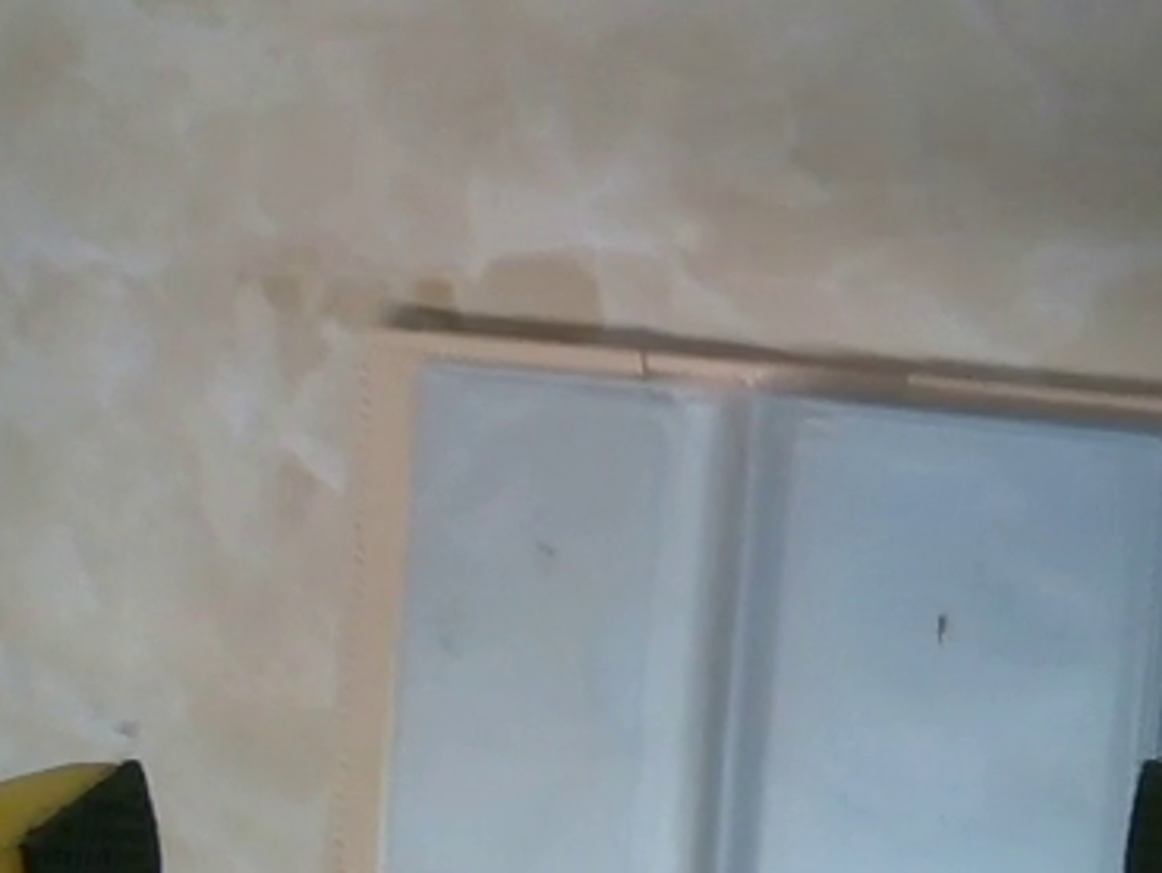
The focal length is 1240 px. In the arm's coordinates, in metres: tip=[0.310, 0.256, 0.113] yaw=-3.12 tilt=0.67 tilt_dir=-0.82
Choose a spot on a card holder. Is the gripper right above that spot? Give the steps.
Card holder: at (795, 691)
Where the gripper would land: (955, 619)
Error right in the image ≈ -0.024 m
Error up in the image ≈ -0.012 m
Image right, in the arm's axes = (cos(yaw), sin(yaw)) = (cos(-3.12), sin(-3.12)) = (-1.000, -0.022)
Image up, in the arm's axes = (-sin(yaw), cos(yaw)) = (0.022, -1.000)
Move = error right * image right + error up * image up = -0.024 * (-1.000, -0.022) + (-0.012) * (0.022, -1.000) = (0.024, 0.013) m
Goal = tip + move = (0.310, 0.256) + (0.024, 0.013) = (0.334, 0.269) m
Distance to move = sqrt(0.024^2 + 0.013^2) = 0.027 m
Lined up (within 0.02 m)? 0.027 >= 0.02, so no
